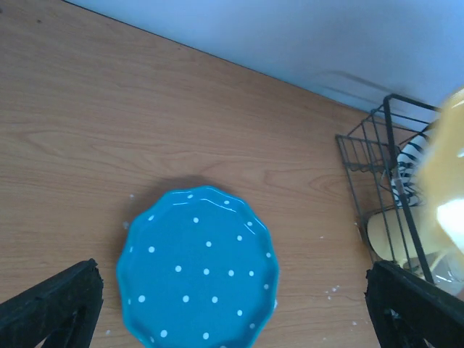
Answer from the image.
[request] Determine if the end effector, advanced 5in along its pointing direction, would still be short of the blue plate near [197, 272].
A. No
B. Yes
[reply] B
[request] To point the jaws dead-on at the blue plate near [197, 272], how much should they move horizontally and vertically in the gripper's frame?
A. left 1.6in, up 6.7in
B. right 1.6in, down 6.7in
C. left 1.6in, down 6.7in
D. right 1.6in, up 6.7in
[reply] C
